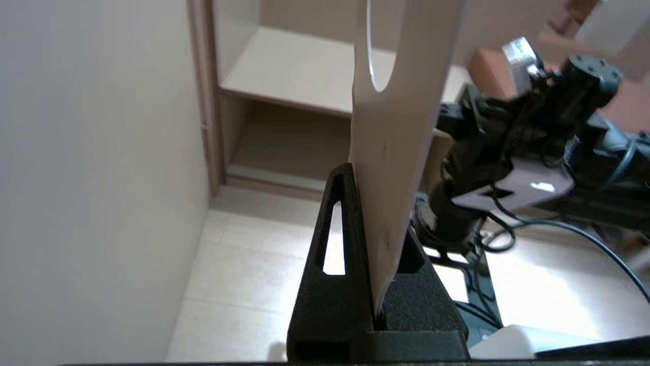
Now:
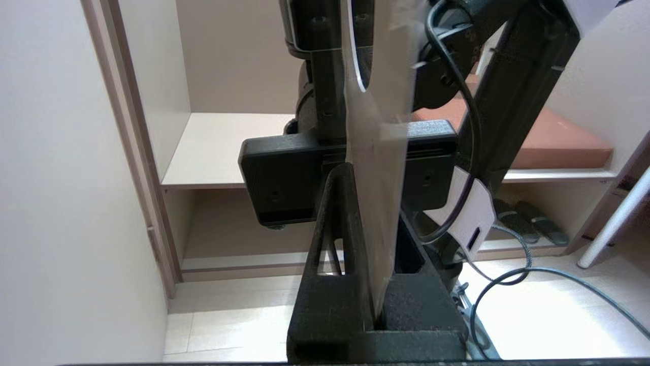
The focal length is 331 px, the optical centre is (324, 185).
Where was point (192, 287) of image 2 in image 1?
[234, 191]
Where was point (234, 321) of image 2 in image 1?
[264, 230]
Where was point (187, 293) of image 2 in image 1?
[228, 195]
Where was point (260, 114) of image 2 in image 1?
[327, 40]
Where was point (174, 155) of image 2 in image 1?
[237, 62]
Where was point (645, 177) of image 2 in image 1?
out of view
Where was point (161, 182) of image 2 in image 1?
[221, 85]
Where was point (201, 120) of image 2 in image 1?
[268, 35]
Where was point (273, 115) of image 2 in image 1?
[340, 43]
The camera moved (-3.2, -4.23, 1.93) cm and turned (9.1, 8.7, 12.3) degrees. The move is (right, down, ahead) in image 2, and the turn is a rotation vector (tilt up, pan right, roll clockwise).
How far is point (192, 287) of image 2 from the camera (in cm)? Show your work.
Same point in image 1: (234, 191)
Lens distortion: small
Corrected for the turn = (234, 191) rotated by (-9.1, -8.7, -12.3) degrees = (185, 272)
Shift in y = 272 − 287 = -15 px
Pixels from centre = 272 − 185 = 87 px
Depth = (focal length × move down − pixels from centre × move ahead) ÷ shift = (331 × (-4.23) − 87 × 1.93) ÷ (-15) = (-1400.13 − 167.91) ÷ (-15) = -1568.04 ÷ (-15) = 104.5 cm
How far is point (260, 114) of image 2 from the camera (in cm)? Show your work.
Same point in image 1: (327, 40)
Lens distortion: small
Corrected for the turn = (327, 40) rotated by (-9.1, -8.7, -12.3) degrees = (253, 105)
Shift in y = 105 − 114 = -9 px, too small to triangulate
Estimated depth ≈ 127.9 cm
